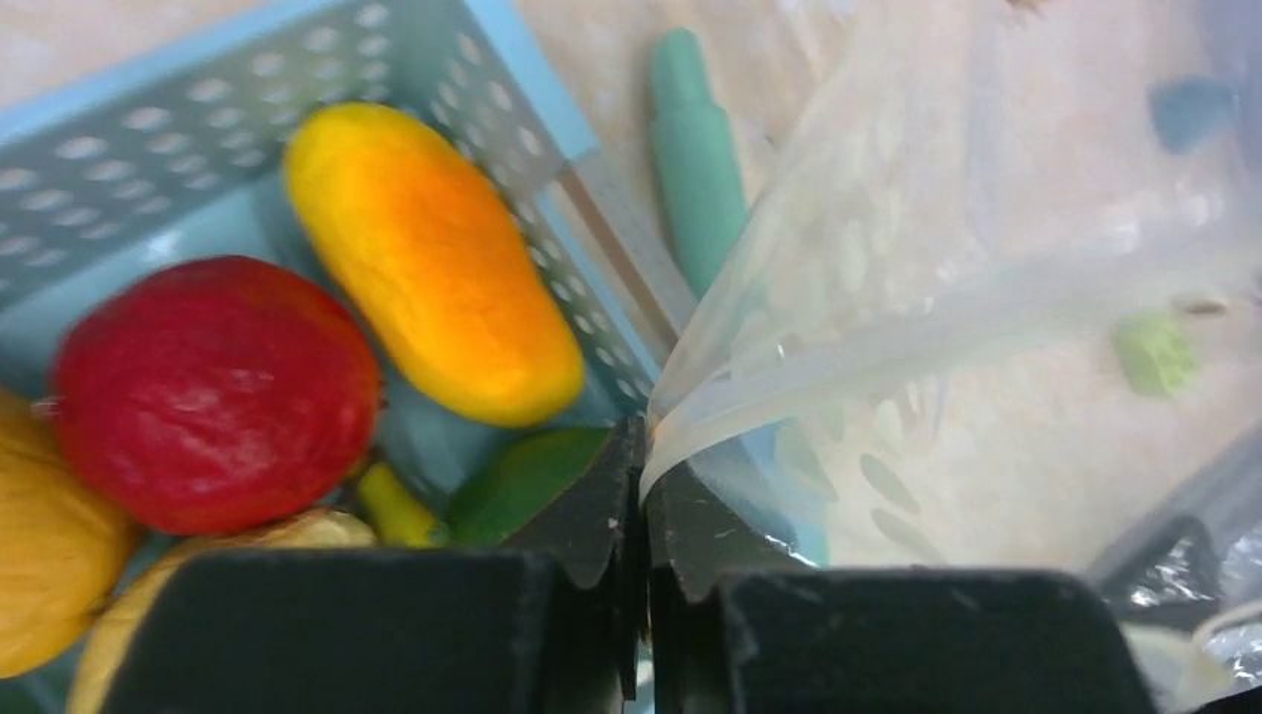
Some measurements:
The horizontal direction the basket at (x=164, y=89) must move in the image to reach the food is right.
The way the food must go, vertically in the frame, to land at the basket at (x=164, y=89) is up.
